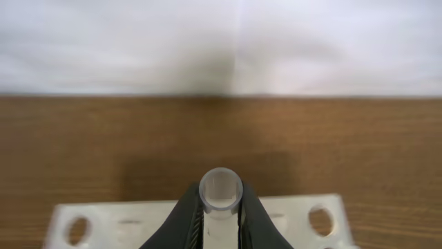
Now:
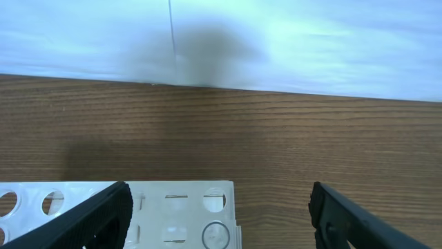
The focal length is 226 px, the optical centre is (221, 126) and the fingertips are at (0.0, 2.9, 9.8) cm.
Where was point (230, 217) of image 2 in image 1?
[347, 243]
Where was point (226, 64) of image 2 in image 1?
[293, 67]
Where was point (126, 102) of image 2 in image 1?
[178, 117]
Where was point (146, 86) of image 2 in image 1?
[196, 99]
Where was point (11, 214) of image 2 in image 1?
[88, 242]
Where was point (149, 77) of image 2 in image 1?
[201, 88]
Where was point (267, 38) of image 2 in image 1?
[339, 35]
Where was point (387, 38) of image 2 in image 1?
out of view
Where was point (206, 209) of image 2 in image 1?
[313, 232]
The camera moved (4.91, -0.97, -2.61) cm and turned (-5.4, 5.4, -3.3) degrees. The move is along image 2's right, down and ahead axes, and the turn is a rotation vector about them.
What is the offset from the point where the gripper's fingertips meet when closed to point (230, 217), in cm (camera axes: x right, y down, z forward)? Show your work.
In image 1: (347, 243)
Lens distortion: small
Without the rotation = (347, 243) rotated by (5.4, -5.4, 3.3) degrees = (310, 219)
Shift in x = 310 - 230 = 80 px
Pixels from centre = 310 - 221 = 89 px
Depth = (focal length · move right - pixels from centre · move ahead) / shift = (226 · 4.91 - 89 · (-2.61)) / 80 = (1109.66 - (-232.29)) / 80 = 1341.95 / 80 = 16.8 cm
Right of the camera = (x - centre x) · depth / focal length = (230 - 221) · 16.8 / 226 = 0.7 cm
Down from the camera = (y - centre y) · depth / focal length = (217 - 126) · 16.8 / 226 = 6.8 cm
Offset = (right, down, depth) - fingertips = (0.7, 6.8, 16.8) - (0.0, 2.9, 9.8) = (0.7, 3.9, 7.0) cm
Between the fingers? no
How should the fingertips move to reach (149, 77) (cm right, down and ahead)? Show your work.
In image 1: (201, 88)
Lens distortion: small
Without the rotation = (201, 88) rotated by (5.4, -5.4, 3.3) degrees = (182, 63)
Shift in x = 182 - 149 = 33 px
Pixels from centre = 182 - 221 = -39 px
Depth = (focal length · move right - pixels from centre · move ahead) / shift = (226 · 4.91 - (-39) · (-2.61)) / 33 = (1109.66 - 101.79) / 33 = 1007.87 / 33 = 30.5 cm
Right of the camera ≈ -9.7 cm
Down from the camera ≈ -6.8 cm
Offset = (right, down, depth) - fingertips = (-9.7, -6.8, 30.5) - (0.0, 2.9, 9.8) = (-9.7, -9.7, 20.7) cm
Between the fingers? no
